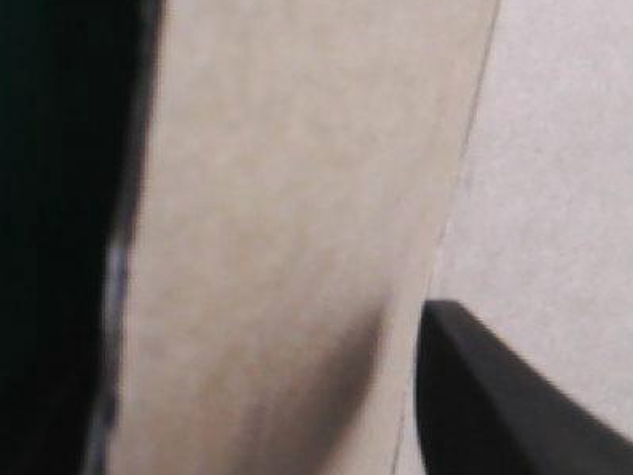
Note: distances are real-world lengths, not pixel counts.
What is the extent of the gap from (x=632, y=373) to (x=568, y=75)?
100 mm

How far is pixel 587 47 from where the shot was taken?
0.168m

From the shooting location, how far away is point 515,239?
0.584 ft

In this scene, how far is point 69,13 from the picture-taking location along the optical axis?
0.102 meters

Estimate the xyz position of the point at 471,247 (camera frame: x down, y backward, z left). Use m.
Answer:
(0.002, -0.166, -0.032)

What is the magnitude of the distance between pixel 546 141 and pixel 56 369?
111mm

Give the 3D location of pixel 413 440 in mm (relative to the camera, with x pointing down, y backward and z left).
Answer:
(44, -181, -21)

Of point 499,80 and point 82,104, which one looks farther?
point 499,80

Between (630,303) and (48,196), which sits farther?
(630,303)

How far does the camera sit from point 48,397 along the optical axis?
3.58 inches

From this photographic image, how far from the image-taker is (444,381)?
10.7cm

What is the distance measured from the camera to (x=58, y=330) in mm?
122

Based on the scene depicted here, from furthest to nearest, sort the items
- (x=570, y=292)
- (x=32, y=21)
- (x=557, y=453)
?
(x=570, y=292)
(x=32, y=21)
(x=557, y=453)

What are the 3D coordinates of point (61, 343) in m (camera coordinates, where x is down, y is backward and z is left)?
(0.014, -0.104, 0.034)

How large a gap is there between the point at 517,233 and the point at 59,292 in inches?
4.01

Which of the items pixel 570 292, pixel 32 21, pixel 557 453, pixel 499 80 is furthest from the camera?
pixel 570 292

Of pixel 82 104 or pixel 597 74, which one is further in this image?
pixel 597 74

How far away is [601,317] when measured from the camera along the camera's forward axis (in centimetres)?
20.7

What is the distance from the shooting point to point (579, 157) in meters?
0.180

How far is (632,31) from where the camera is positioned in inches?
6.83

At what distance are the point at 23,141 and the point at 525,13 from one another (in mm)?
93
